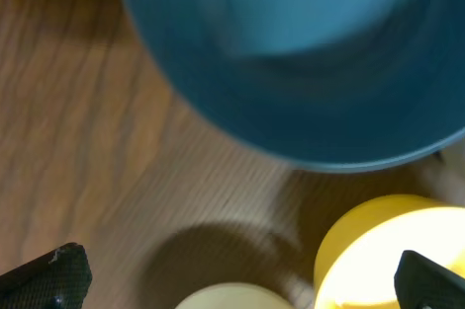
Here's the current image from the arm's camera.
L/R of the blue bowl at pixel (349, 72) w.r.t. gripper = right
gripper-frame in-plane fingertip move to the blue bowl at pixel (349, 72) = right 0.063 m and up 0.039 m
